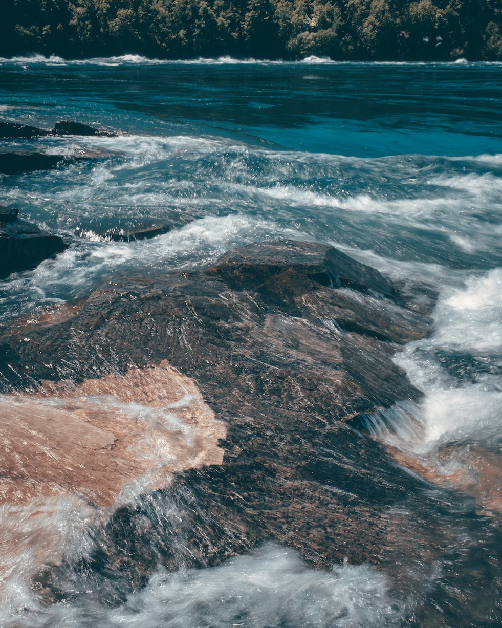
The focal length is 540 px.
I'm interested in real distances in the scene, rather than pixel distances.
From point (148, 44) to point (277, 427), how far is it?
81.3 m

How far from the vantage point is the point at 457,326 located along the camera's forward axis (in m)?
7.83

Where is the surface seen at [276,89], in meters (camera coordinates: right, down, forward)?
(1.75, -15.65, 36.94)

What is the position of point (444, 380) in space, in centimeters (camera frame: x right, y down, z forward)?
(230, 78, 642)

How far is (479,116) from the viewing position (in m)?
25.7

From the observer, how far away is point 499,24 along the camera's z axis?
75.6m

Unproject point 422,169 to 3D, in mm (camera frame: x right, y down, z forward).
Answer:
(5326, -4502, 16583)

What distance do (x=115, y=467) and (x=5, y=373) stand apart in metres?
1.62

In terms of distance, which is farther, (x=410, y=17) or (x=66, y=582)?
(x=410, y=17)

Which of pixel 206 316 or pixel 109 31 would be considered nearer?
pixel 206 316

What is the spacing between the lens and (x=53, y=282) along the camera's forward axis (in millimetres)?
8441

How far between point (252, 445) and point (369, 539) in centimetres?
110

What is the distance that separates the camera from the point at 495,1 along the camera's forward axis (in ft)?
250

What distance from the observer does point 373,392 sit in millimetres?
5500

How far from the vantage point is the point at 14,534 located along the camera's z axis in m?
3.41

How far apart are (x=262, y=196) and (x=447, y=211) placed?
462 cm

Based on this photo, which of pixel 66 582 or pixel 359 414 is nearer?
pixel 66 582

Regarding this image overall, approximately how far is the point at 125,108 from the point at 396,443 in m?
24.0

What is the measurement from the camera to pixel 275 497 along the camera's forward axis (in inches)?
158

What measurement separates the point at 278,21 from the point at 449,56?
83.0 ft

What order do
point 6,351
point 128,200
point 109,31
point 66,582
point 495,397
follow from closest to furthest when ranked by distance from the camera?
point 66,582 → point 6,351 → point 495,397 → point 128,200 → point 109,31

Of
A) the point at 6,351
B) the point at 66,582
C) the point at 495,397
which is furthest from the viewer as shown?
the point at 495,397

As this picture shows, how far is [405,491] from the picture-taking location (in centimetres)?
443
